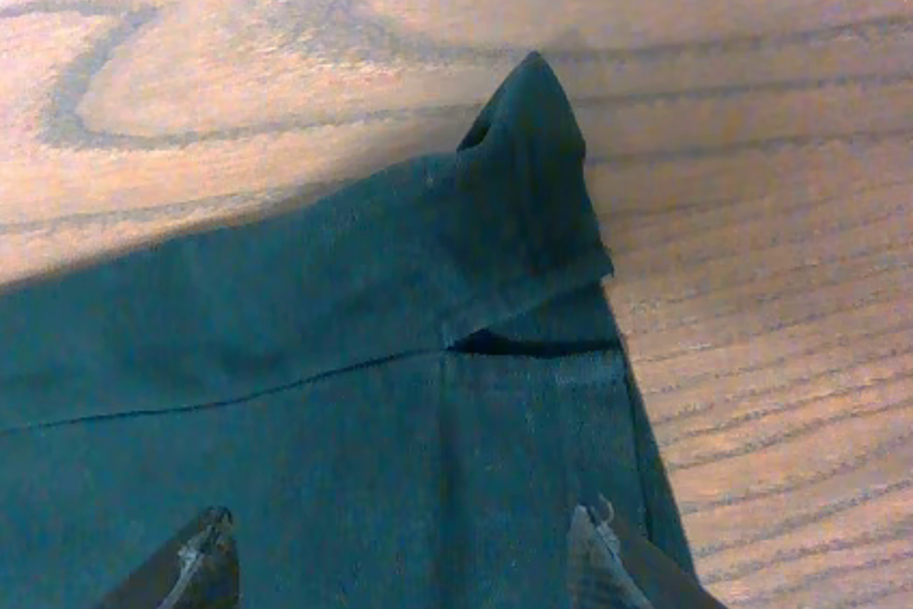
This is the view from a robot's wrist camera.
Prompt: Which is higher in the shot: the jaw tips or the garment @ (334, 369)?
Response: The garment @ (334, 369)

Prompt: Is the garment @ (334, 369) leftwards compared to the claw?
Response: Yes

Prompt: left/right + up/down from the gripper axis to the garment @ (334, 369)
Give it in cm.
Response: 1.9cm left; 2.8cm down

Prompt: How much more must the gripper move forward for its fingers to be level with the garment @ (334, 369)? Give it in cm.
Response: 10.1cm

